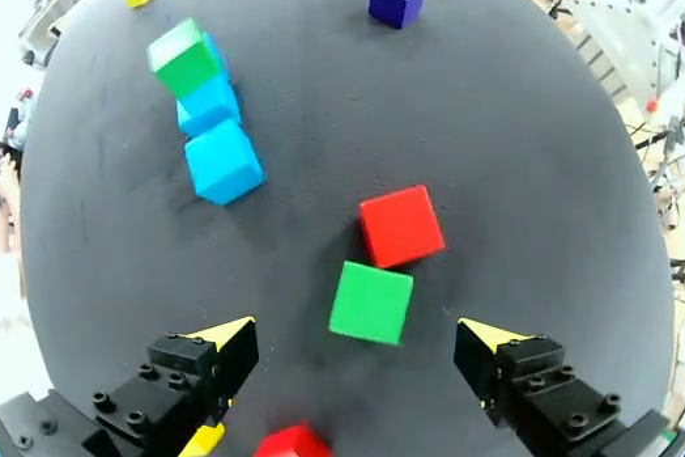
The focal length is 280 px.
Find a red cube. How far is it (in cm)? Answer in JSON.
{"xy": [399, 221], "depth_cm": 11.7}
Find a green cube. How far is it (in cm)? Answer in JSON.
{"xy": [373, 295], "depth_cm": 11.2}
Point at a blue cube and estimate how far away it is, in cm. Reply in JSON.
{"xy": [225, 166], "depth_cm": 11.9}
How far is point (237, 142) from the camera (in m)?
0.122
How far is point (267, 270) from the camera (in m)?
0.141
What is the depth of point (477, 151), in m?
0.155
